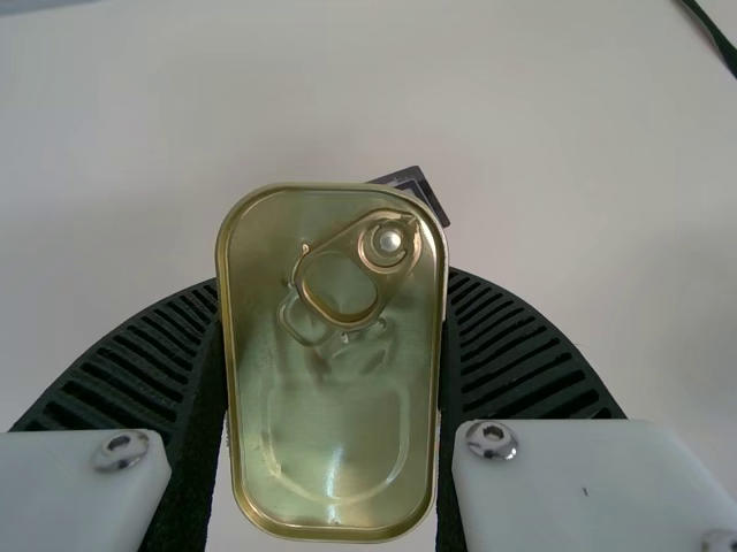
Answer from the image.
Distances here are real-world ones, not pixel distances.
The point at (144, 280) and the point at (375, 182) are 16 cm apart.
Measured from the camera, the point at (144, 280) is 26 cm away.
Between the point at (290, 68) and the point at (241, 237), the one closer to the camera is the point at (241, 237).
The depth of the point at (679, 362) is 31 cm.
